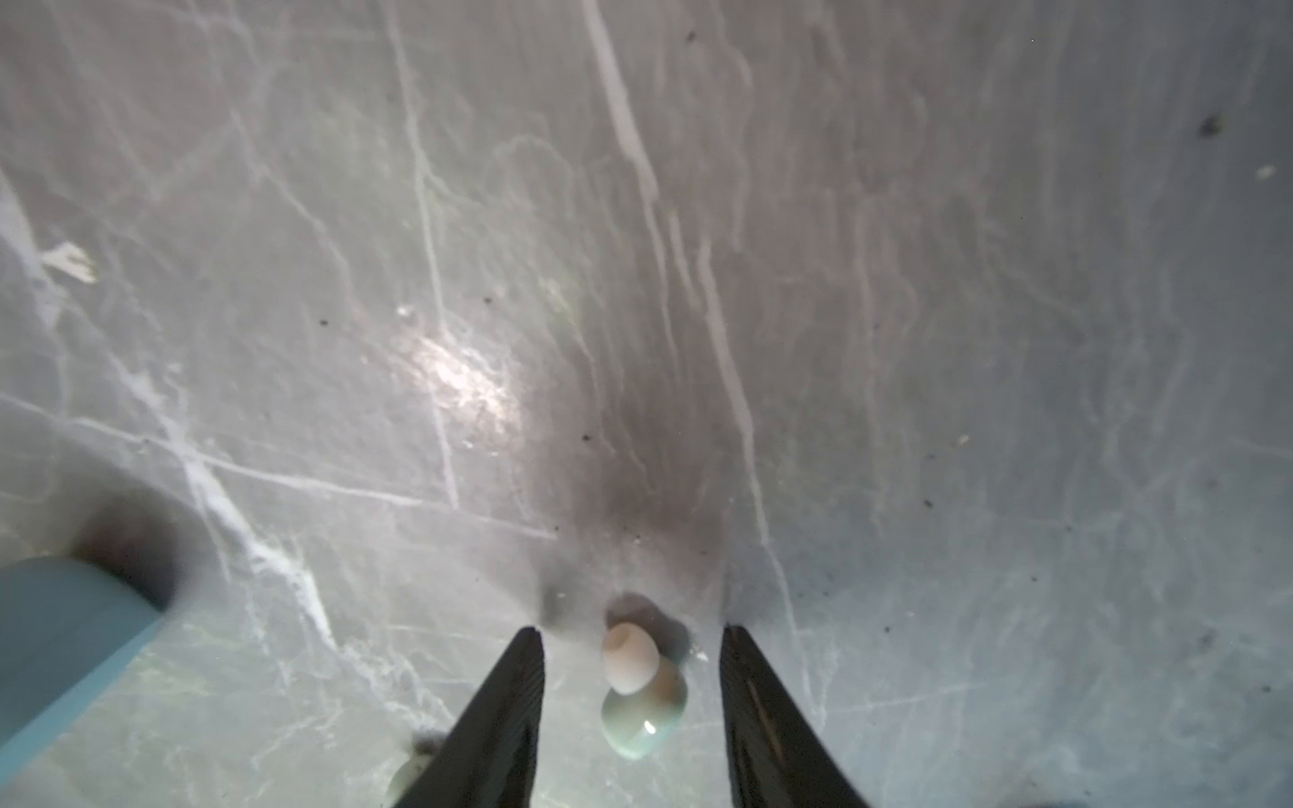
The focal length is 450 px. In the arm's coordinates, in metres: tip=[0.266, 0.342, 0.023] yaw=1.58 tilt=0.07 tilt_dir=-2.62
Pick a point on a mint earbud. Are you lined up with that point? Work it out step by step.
Mint earbud: at (641, 705)
Spot straight below the gripper: (627, 637)
Gap right in the image ≈ 0.004 m
Gap up in the image ≈ -0.012 m
Image right, in the arm's axes = (cos(yaw), sin(yaw)) = (cos(1.58), sin(1.58)) = (-0.009, 1.000)
Image up, in the arm's axes = (-sin(yaw), cos(yaw)) = (-1.000, -0.009)
Move = gap right × image right + gap up × image up = 0.004 × (-0.009, 1.000) + (-0.012) × (-1.000, -0.009) = (0.012, 0.004) m
Goal = tip + move = (0.266, 0.342) + (0.012, 0.004) = (0.278, 0.346) m
Distance to move = √(0.012² + 0.004²) = 0.013 m
Lined up (within 0.02 m)? 0.013 < 0.02, so yes
